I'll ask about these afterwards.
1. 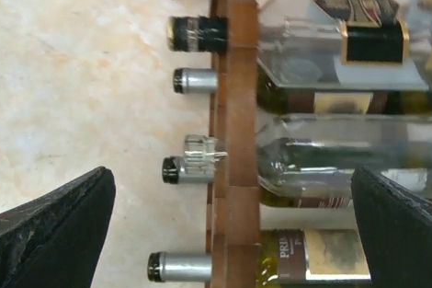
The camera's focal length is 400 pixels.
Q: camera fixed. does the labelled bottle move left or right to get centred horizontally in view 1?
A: left
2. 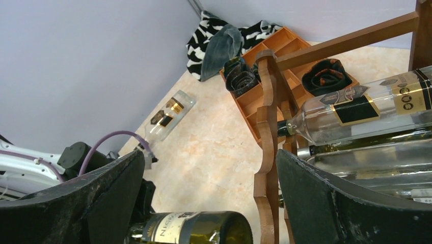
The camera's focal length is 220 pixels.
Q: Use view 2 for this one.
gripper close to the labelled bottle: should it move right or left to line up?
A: right
